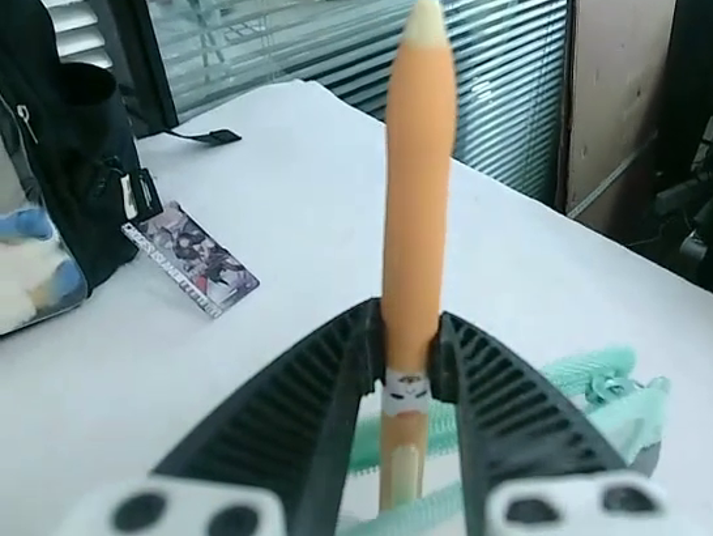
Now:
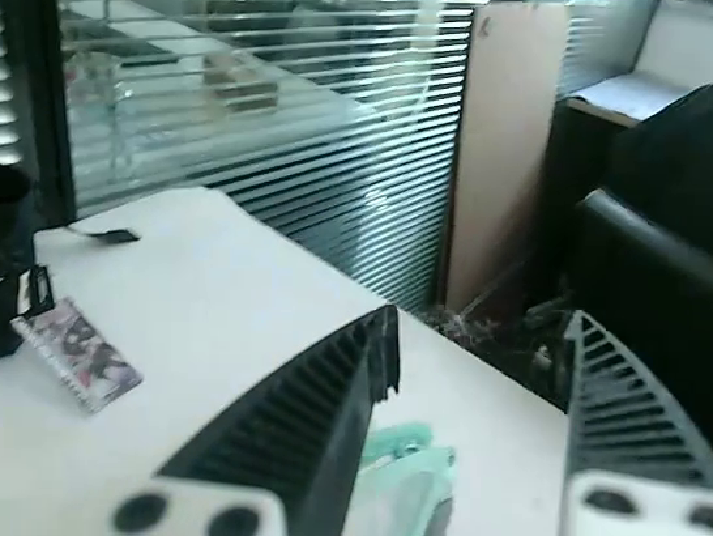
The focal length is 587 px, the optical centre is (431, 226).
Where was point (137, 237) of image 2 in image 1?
[239, 136]
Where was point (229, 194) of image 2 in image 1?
[327, 86]
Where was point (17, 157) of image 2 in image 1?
[107, 62]
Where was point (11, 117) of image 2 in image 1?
[92, 17]
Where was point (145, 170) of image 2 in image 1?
[239, 66]
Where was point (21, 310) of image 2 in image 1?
[129, 216]
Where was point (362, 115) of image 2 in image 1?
out of view
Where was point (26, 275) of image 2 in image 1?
[126, 179]
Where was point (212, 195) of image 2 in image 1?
[310, 88]
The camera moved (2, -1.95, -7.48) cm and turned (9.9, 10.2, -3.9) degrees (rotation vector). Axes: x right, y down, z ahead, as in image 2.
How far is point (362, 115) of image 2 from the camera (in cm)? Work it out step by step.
In image 1: out of view, so can't triangulate
Depth by eye ≈ 106.9 cm
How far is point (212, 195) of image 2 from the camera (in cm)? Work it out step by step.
In image 1: (310, 88)
Lens distortion: small
Corrected for the turn = (310, 88) rotated by (-9.9, -10.2, 3.9) degrees = (207, 176)
Disparity in y = 176 − 195 = -19 px
Pixels from centre = 176 − 226 = -50 px
Depth = (focal length × move down − pixels from centre × move ahead) / disparity = (587 × (-1.95) − (-50) × (-7.48)) / (-19) = (-1144.65 − 374) / (-19) = -1518.65 / (-19) = 79.9 cm
